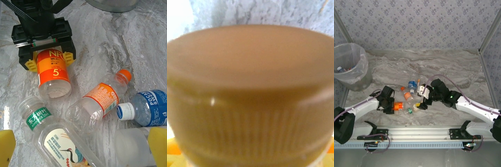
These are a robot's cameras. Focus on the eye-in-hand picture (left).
what depth is point (x=34, y=99) at
Approximately 0.224 metres
Does the orange-labelled bottle located at (x=53, y=78) fall at a range of less than 0.1 metres from the camera? (Y/N)
N
Check which of point (x=8, y=50) and the green-labelled bottle located at (x=36, y=116) is farther from the camera.
Point (x=8, y=50)
Who's farther from the camera here, point (x=141, y=143) or point (x=98, y=74)?
Point (x=98, y=74)
